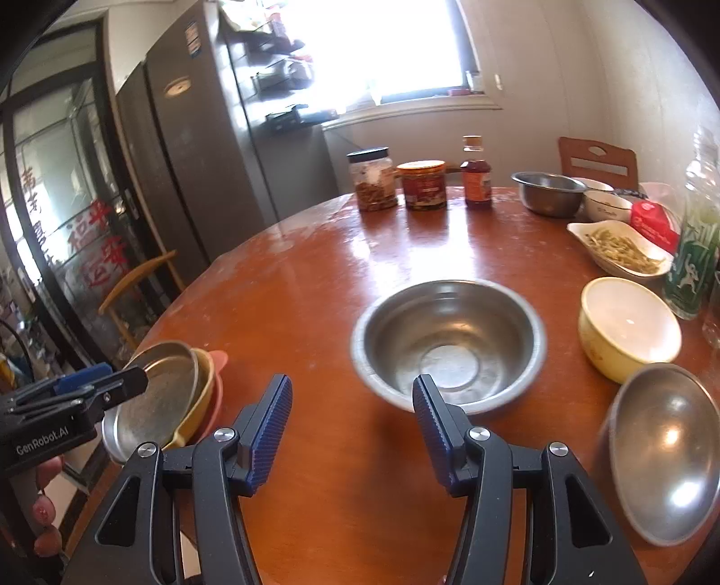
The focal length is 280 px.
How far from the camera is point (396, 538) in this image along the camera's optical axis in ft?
0.398

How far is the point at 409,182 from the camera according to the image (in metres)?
0.525

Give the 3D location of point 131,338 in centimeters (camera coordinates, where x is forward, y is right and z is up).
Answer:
(96.1, -102.0, -13.9)

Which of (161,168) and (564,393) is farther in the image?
(161,168)

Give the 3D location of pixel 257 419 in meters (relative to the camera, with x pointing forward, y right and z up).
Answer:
(0.086, -0.034, -0.038)

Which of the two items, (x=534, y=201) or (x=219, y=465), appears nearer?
(x=219, y=465)

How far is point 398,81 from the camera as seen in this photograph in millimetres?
1075

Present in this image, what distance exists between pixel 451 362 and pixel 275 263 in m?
0.361

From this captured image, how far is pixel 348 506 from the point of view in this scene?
0.145 meters

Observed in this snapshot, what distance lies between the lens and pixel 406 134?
117.9cm

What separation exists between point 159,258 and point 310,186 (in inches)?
31.53

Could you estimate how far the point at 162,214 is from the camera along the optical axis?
3.957 ft

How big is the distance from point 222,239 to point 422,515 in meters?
1.253

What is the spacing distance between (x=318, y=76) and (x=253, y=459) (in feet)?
4.568

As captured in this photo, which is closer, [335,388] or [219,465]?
[219,465]

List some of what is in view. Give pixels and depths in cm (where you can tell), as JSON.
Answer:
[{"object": "tall grey fridge", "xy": [197, 149], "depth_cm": 85.4}, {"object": "pink plate", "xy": [218, 359]}, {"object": "cream bowl", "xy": [630, 328]}, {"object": "large steel bowl", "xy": [450, 341], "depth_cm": 24.1}]

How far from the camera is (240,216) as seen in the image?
0.999 metres

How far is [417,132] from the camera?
3.792 feet
